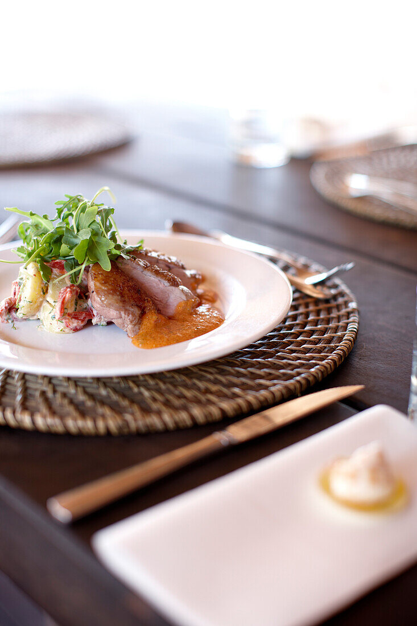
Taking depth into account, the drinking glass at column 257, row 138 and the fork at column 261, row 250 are 0.428m apart.
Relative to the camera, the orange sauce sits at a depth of 0.675m.
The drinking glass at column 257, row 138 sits 1.232m from the camera.
